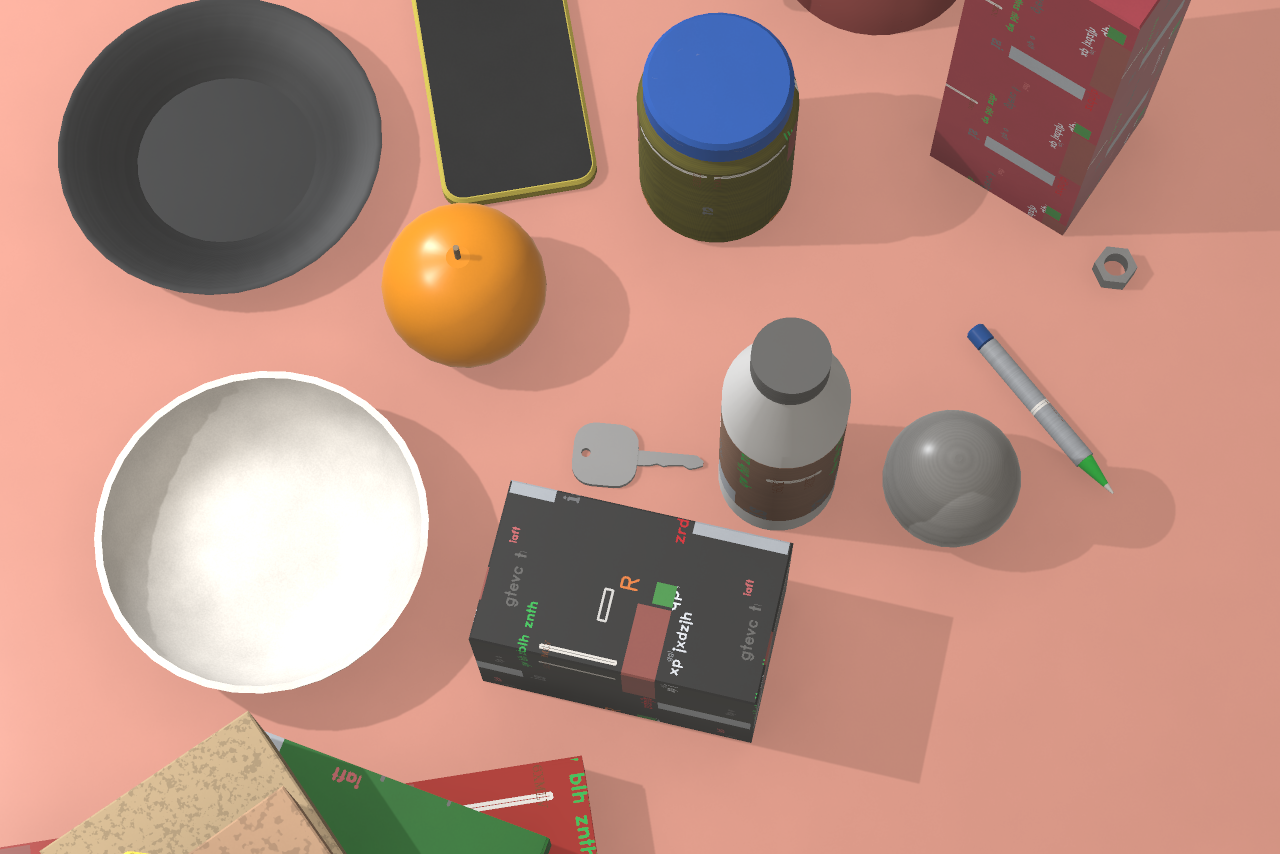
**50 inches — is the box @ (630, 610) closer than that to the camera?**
yes

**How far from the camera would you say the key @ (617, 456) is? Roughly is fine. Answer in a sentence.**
In this image, the depth of the key @ (617, 456) is roughly 42 inches.

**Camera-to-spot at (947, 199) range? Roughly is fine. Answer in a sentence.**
Judging by eye, the spot at (947, 199) is 44 inches from the camera.

